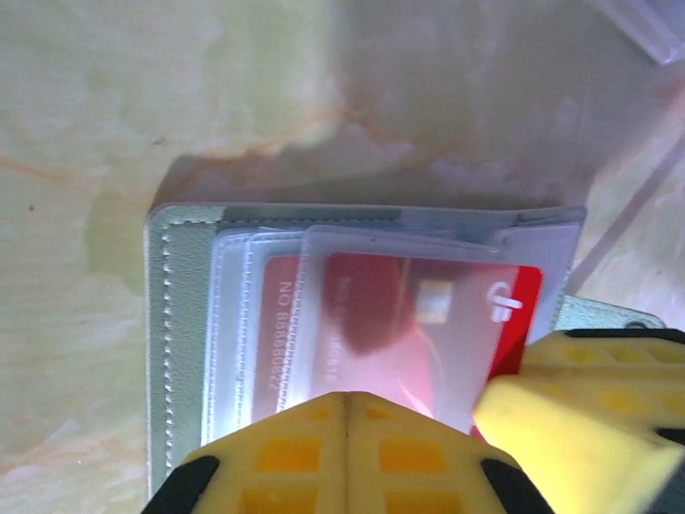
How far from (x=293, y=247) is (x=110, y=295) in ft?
0.119

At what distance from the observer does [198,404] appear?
0.305ft

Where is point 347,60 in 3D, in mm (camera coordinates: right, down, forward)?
(1, -42, 89)

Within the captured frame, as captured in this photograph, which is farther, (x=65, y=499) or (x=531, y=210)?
(x=531, y=210)

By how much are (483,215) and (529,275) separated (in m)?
0.037

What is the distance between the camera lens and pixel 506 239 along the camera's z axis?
134mm

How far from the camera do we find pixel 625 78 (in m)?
0.158

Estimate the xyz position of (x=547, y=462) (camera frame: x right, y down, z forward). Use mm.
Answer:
(47, 47, 96)

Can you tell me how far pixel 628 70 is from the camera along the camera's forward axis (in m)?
0.158

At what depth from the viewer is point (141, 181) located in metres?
0.074

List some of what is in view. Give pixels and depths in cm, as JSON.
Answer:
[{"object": "red card", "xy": [428, 322], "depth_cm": 10.7}]

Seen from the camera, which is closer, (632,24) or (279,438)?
(279,438)

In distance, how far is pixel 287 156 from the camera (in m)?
0.089

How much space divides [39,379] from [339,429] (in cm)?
5.6

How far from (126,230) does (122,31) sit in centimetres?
3.3

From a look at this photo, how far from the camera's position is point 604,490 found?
0.285 ft

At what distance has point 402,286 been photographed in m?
0.103

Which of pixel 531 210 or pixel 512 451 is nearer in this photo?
pixel 512 451
